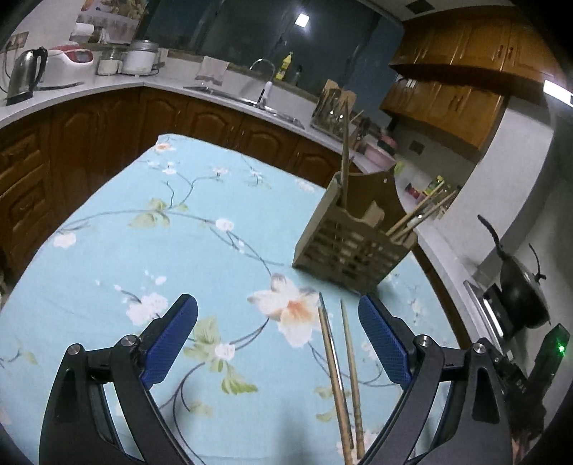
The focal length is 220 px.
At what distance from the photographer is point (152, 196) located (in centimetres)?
30.9

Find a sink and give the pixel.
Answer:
(237,99)

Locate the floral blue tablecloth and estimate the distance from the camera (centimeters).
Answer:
(178, 243), 26.8 centimeters

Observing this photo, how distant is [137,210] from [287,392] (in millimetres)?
302

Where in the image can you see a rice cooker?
(70, 59)

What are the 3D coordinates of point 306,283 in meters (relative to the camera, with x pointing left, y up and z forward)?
(-0.045, -0.071, 0.314)

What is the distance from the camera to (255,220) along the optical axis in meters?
0.38

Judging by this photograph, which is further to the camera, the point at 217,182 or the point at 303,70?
the point at 303,70

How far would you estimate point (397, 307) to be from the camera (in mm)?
357

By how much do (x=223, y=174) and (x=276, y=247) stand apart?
0.730 feet

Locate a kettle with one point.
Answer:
[23,74]

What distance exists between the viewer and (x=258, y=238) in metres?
0.35

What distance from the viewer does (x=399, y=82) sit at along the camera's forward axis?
4.347 feet

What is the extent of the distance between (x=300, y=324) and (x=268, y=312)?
0.141ft

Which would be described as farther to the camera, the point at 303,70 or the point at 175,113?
the point at 303,70

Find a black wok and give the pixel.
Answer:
[518, 289]

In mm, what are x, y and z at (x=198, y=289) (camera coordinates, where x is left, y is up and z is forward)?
(86, -61, 233)

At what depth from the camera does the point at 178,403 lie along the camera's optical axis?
131 mm

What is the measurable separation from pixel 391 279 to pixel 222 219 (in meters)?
0.36

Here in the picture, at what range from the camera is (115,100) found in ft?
2.57

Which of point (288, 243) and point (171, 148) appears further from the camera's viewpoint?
point (171, 148)

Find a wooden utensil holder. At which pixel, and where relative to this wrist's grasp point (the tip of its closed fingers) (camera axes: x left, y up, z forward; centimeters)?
[352,236], offset (-10.4, 3.2, 15.5)

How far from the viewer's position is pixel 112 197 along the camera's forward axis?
0.878 feet
